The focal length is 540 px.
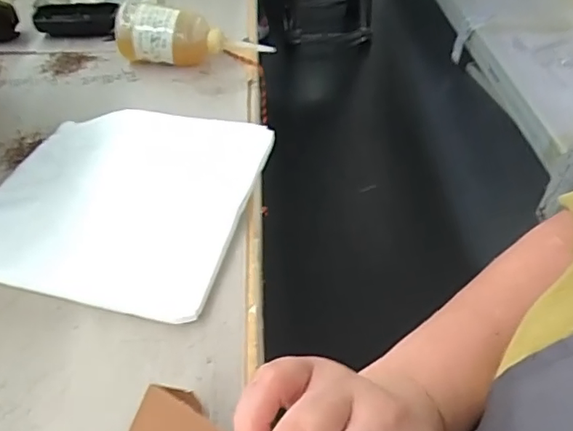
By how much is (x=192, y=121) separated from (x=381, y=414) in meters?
0.388

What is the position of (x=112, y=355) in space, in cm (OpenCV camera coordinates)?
(-11.6, 9.3, 34.8)

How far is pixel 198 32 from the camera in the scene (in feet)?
1.950

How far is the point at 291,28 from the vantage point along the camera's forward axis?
2209 mm

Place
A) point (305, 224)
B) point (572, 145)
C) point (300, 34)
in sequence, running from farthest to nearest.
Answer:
point (300, 34) > point (305, 224) > point (572, 145)

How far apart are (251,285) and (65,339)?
0.134 metres

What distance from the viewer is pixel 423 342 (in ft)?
0.955

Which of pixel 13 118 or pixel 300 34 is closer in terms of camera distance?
pixel 13 118

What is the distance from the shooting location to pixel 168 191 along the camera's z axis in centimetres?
54.8

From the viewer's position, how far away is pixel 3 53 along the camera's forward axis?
2.091ft

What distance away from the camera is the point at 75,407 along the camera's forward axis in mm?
322

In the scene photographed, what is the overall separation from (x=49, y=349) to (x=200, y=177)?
250mm

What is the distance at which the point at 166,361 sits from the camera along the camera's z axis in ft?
1.132

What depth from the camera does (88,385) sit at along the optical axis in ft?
1.094

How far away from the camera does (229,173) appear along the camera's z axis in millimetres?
545

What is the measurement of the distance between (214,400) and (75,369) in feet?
0.318

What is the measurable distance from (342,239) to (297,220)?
18.4 centimetres

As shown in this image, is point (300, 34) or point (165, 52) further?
point (300, 34)

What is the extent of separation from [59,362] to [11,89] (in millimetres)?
376

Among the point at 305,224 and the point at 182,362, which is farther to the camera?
the point at 305,224

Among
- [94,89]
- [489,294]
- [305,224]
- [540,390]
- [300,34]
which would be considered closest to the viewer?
[540,390]

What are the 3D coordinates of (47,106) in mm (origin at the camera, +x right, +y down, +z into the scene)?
(-253, -115, 554)

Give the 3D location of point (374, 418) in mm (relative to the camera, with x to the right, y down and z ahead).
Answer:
(32, 74, 196)
